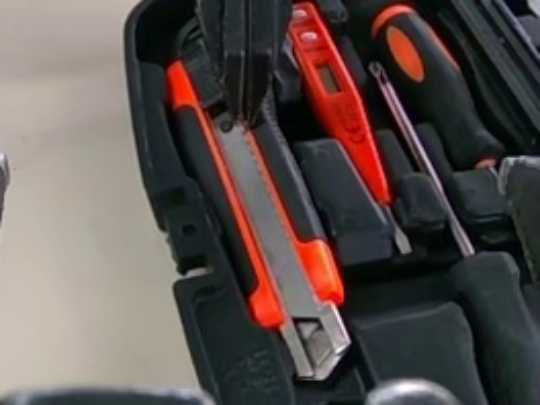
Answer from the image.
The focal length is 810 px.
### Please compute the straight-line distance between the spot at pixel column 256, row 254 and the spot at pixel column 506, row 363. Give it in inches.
About 3.1 in apart.

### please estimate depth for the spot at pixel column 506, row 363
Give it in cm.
The camera is 23.7 cm from the spot at pixel column 506, row 363.

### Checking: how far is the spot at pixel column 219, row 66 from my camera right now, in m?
It's about 0.264 m away.

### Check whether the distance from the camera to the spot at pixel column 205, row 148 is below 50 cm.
Yes

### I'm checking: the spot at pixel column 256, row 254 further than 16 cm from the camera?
Yes

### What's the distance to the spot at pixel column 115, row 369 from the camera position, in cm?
Estimated at 24.8 cm.

